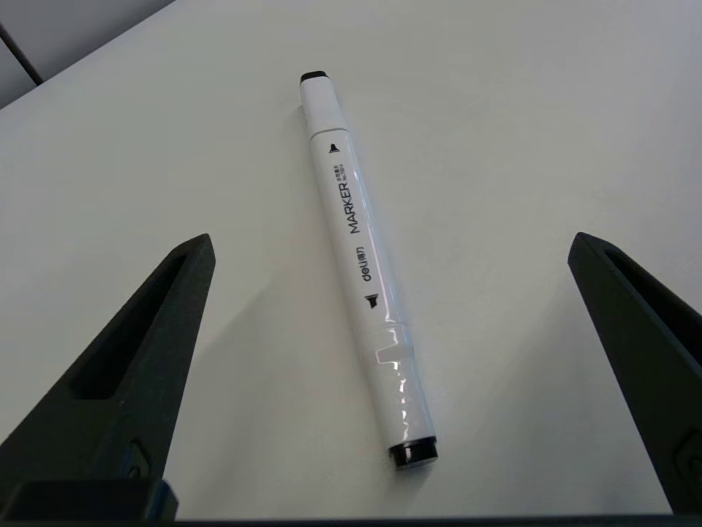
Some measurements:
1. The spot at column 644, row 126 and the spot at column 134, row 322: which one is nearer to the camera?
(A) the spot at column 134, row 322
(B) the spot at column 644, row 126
A
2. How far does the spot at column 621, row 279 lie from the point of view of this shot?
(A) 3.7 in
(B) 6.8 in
A
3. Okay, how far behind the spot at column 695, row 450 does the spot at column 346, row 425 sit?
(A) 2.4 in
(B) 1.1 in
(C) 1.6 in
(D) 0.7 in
A
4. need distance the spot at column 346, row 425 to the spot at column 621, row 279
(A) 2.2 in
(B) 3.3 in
B
